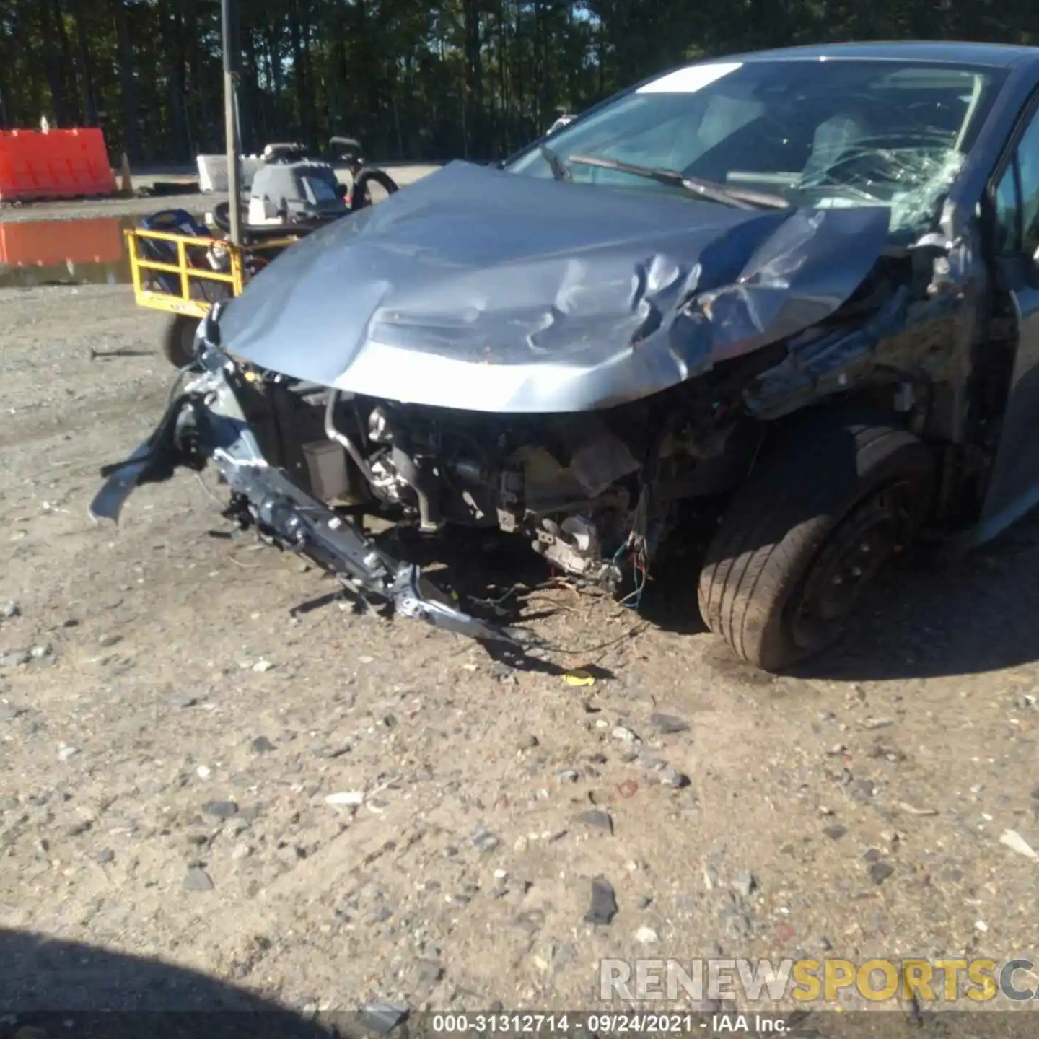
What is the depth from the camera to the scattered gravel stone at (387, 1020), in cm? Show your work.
Edge pixels: (359, 1013), (409, 1014)
True size parallel to the image plane: about 10.2 cm
Size in the image = sqrt((409 - 359)^2 + (1014 - 1013)^2) = 50 px
Focal length: about 1110 px
Distance = focal length * true size / size in the image = 1110 * 10.2 / 50 = 226.4 cm
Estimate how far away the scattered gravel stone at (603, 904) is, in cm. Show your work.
Edge pixels: (605, 878), (597, 925)
True size parallel to the image plane: about 10.9 cm
Size in the image = sqrt((605 - 597)^2 + (925 - 878)^2) = 48 px
Distance = focal length * true size / size in the image = 1110 * 10.9 / 48 = 252.1 cm
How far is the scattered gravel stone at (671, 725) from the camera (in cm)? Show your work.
Edge pixels: (648, 720), (689, 728)
True size parallel to the image plane: about 12.2 cm
Size in the image = sqrt((689 - 648)^2 + (728 - 720)^2) = 42 px
Distance = focal length * true size / size in the image = 1110 * 12.2 / 42 = 322.4 cm
